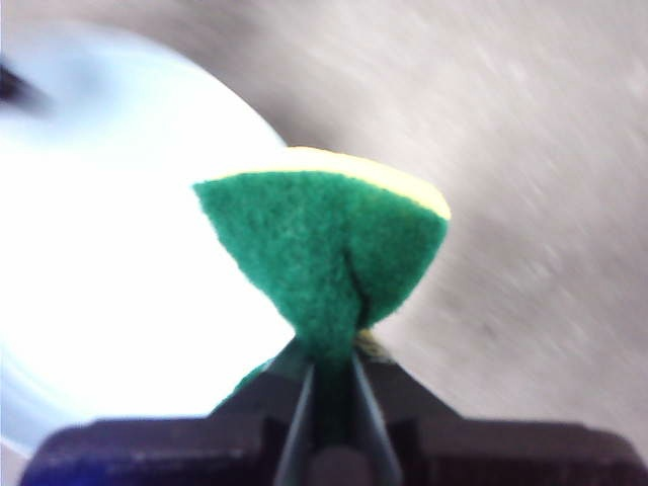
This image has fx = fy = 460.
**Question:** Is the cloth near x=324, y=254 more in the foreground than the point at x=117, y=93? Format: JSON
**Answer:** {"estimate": true}

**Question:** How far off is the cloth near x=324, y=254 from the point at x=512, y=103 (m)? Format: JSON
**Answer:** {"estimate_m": 0.243}

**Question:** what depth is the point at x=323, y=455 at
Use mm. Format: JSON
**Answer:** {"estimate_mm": 76}

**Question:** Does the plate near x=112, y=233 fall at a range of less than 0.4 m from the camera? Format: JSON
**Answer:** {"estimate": true}

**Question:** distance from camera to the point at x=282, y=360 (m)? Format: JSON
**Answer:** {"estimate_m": 0.101}

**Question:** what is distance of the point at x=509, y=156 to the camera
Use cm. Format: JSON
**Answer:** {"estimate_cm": 28.5}

